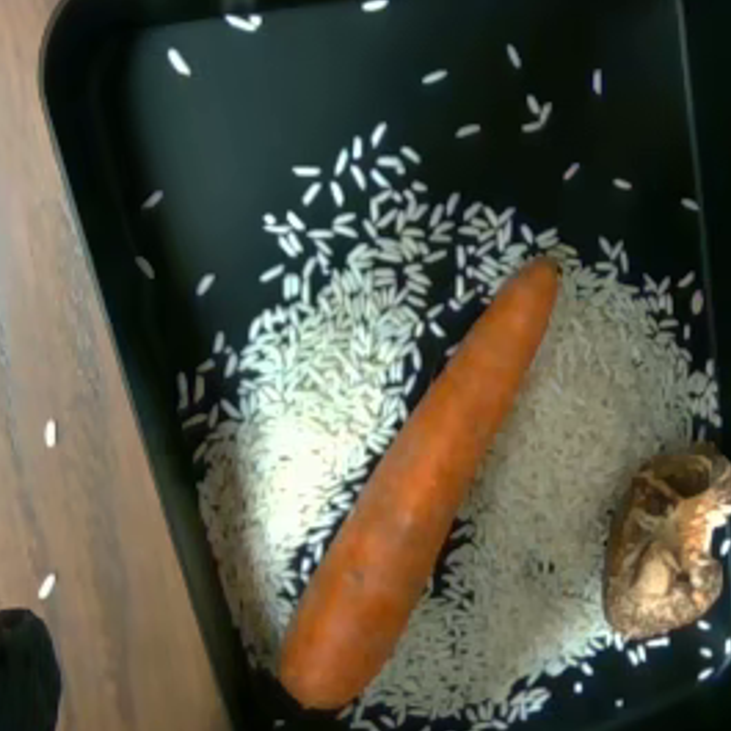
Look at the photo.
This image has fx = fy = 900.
is the carrot over 60 mm wide No.
Work out how far the carrot is from the camera's viewpoint. I need it in millimetres. Reply in plain English. The camera sees the carrot at a depth of 234 mm.
So how long's the carrot, in millimetres? Reply in plain English. Judging from the image, the carrot is about 135 mm long.
